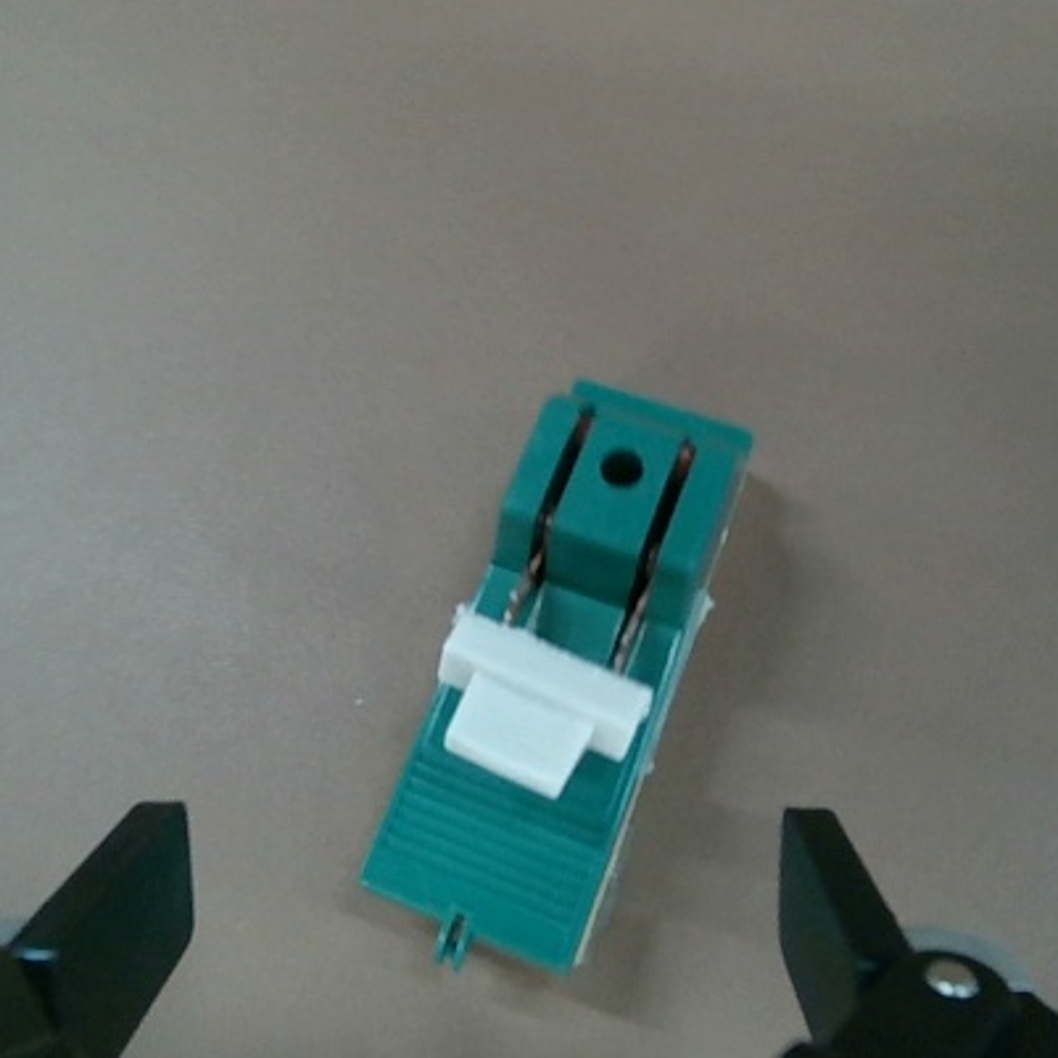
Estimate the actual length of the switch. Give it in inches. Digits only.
4.6
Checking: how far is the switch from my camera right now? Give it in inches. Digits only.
8.2
